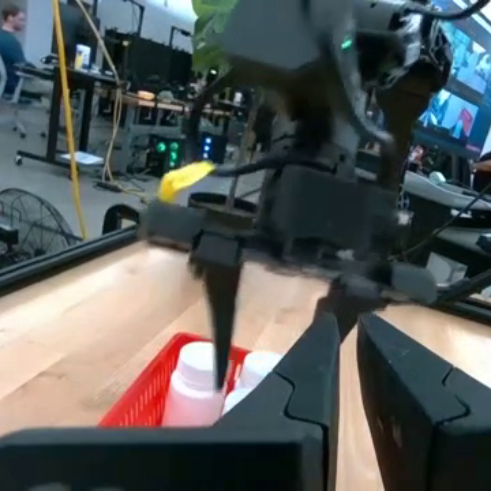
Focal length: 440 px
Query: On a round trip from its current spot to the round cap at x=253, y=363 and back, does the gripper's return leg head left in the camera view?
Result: no
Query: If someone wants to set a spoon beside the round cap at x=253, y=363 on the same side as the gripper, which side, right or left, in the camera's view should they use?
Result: right
